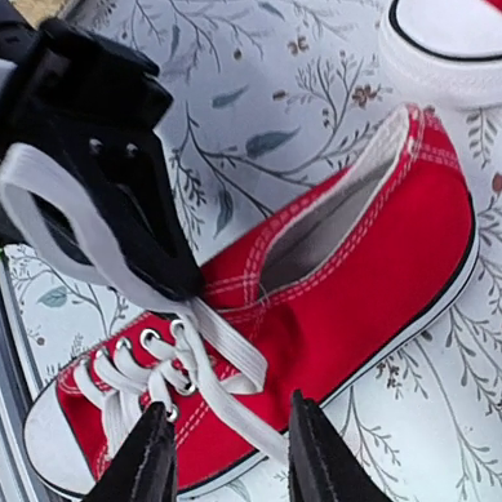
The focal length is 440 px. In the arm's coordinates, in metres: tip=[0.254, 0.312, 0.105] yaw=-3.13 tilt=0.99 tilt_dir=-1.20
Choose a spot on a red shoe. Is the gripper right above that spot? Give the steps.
Red shoe: pixel (350, 270)
Where the gripper would land: (325, 403)
Gap right in the picture ≈ 0.019 m
Gap up in the picture ≈ 0.046 m
Picture right, in the arm's axes = (cos(yaw), sin(yaw)) = (cos(-3.13), sin(-3.13)) = (-1.000, -0.012)
Picture up, in the arm's axes = (-sin(yaw), cos(yaw)) = (0.012, -1.000)
Move = gap right · picture right + gap up · picture up = 0.019 · (-1.000, -0.012) + 0.046 · (0.012, -1.000) = (-0.018, -0.046) m
Goal = tip + move = (0.254, 0.312) + (-0.018, -0.046) = (0.236, 0.266) m
Length of the move = √((-0.018)² + (-0.046)²) = 0.049 m
Lined up (within 0.02 m)? 0.049 ≥ 0.02, so no
